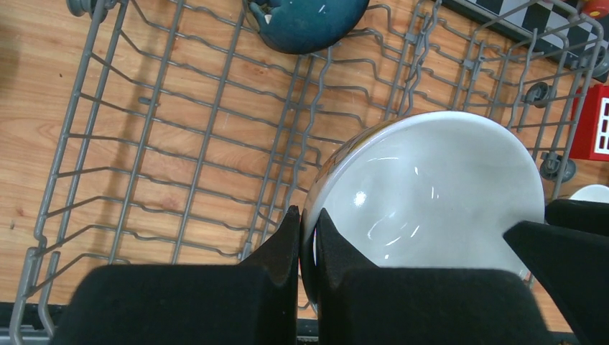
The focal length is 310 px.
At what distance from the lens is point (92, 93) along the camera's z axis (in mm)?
293

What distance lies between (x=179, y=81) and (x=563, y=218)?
323 millimetres

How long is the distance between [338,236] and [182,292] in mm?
77

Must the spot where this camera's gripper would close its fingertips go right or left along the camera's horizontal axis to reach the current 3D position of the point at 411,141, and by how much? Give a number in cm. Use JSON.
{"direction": "right", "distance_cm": 5.1}

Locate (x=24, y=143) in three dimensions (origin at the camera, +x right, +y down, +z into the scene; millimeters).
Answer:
(-265, -30, 284)

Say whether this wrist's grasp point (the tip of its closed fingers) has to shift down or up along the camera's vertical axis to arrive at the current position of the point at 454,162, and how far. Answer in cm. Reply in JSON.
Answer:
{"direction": "up", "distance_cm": 2.5}

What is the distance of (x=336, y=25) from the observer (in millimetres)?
262

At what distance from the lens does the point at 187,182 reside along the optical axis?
32.1 centimetres

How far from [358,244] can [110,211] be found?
262 mm

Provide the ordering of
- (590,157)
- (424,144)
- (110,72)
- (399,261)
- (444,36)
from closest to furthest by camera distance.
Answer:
1. (424,144)
2. (399,261)
3. (110,72)
4. (444,36)
5. (590,157)

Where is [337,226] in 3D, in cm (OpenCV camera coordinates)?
(1.5, 2.7, 16.5)

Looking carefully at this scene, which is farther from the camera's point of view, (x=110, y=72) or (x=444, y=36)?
(x=444, y=36)

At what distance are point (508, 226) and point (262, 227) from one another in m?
0.247

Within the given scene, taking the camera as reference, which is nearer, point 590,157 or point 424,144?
point 424,144

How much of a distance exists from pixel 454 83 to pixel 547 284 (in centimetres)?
31.4

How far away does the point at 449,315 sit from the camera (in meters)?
0.031

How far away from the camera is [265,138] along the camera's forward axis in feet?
1.105

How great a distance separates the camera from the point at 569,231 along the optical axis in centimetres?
12.1

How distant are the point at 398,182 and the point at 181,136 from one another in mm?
235

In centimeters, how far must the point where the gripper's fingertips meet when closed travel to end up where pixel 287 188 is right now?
20.0

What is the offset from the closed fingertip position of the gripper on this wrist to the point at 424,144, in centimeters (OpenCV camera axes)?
(5.8, -3.4, 0.6)

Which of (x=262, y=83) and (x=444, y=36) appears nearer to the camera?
(x=262, y=83)

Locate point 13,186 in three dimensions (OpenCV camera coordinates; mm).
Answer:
(-275, 10, 285)

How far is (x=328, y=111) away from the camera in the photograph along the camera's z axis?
13.80 inches

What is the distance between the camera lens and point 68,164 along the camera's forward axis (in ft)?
0.965

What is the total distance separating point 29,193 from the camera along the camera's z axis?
11.35 inches

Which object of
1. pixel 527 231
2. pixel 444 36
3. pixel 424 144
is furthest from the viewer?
pixel 444 36
